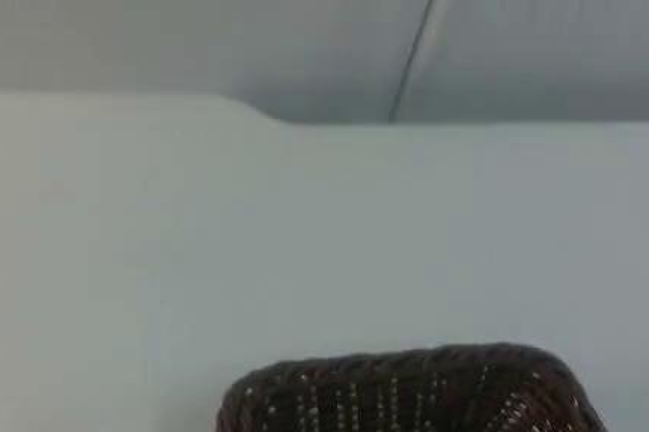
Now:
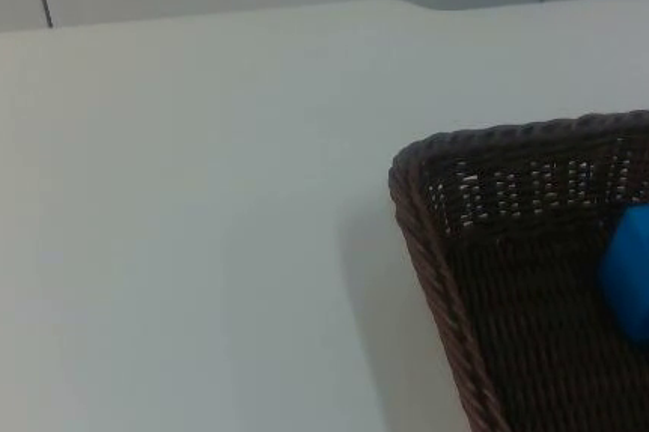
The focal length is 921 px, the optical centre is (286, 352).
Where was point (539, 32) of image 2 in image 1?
[388, 169]
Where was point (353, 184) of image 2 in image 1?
[173, 373]
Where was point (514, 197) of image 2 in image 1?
[356, 429]
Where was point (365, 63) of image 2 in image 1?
[194, 195]
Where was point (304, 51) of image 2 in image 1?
[123, 170]
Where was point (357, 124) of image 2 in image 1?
[181, 283]
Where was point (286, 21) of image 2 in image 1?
[103, 123]
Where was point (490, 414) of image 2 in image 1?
out of view
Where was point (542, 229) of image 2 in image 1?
out of view
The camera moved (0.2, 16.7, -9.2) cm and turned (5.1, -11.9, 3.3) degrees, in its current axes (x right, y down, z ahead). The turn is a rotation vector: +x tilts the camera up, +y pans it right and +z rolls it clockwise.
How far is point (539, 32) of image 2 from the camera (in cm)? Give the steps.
Same point in image 1: (388, 169)
Lens distortion: small
Corrected for the turn = (388, 169) rotated by (-5.1, 11.9, -3.3) degrees = (577, 236)
Parallax in y = 236 - 32 = 204 px
Pixels from centre = 236 - 352 = -116 px
Depth = (focal length * move down - pixels from centre * move ahead) / parallax = (921 * 16.7 - (-116) * (-9.2)) / 204 = (15380.7 - 1067.2) / 204 = 14313.5 / 204 = 70.2 cm
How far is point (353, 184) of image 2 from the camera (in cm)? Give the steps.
Same point in image 1: (173, 373)
Lens distortion: small
Corrected for the turn = (173, 373) rotated by (-5.1, 11.9, -3.3) degrees = (369, 456)
Parallax in y = 456 - 184 = 272 px
Pixels from centre = 456 - 352 = 104 px
Depth = (focal length * move down - pixels from centre * move ahead) / parallax = (921 * 16.7 - 104 * (-9.2)) / 272 = (15380.7 - (-956.8)) / 272 = 16337.5 / 272 = 60.1 cm
